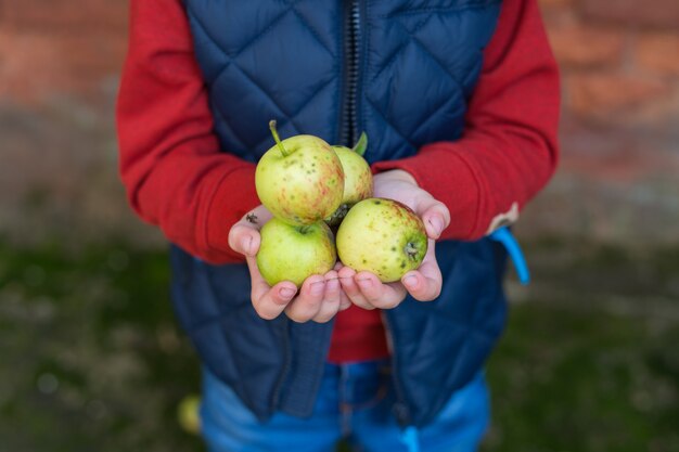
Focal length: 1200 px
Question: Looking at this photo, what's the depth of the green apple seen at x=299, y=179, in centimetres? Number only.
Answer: 75.8

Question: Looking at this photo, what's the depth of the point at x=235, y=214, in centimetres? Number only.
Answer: 84.1

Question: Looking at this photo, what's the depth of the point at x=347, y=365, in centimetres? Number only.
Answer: 95.9

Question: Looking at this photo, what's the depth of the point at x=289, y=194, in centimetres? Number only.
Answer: 76.5

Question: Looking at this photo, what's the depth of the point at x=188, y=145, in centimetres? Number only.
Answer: 89.7

